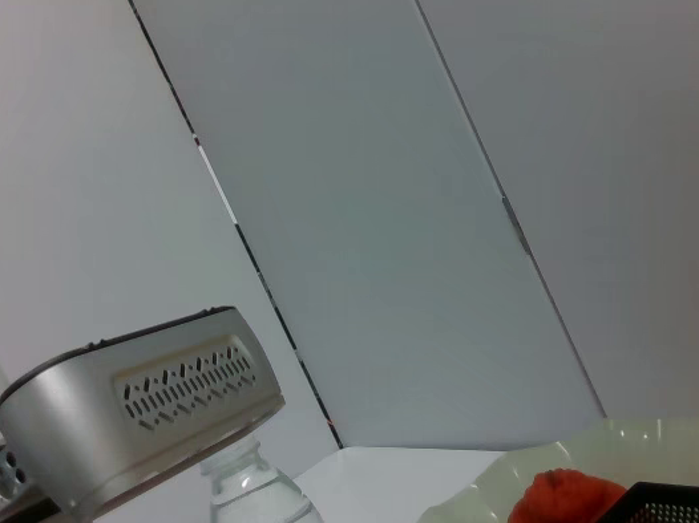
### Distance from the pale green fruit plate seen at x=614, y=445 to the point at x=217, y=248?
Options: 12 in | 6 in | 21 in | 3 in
21 in

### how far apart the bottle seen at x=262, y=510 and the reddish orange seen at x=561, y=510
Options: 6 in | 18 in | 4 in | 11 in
6 in

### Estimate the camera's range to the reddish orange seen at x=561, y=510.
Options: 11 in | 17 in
17 in

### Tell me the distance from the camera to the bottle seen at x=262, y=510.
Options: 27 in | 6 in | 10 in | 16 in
16 in

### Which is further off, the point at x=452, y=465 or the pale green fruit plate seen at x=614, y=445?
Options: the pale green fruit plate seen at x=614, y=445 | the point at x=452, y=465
the point at x=452, y=465

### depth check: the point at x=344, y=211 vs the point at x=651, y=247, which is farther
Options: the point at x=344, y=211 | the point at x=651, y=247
the point at x=344, y=211

